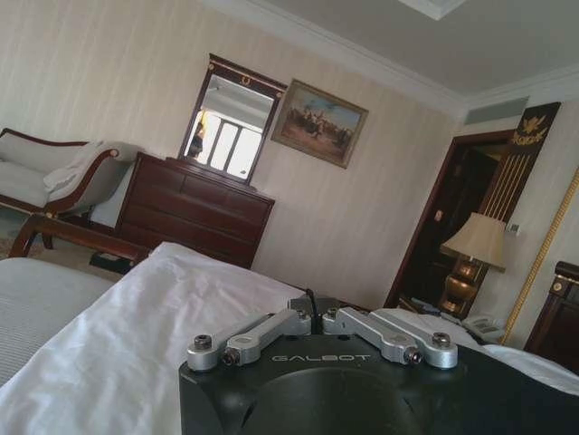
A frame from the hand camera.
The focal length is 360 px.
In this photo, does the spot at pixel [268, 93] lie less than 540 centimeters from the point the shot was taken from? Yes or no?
Yes.
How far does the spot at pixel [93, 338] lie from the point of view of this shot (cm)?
74.6
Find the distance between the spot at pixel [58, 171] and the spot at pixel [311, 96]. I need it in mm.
2245
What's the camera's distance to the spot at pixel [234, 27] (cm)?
321.4
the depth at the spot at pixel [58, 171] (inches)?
106.6
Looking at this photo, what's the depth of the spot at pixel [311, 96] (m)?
3.405
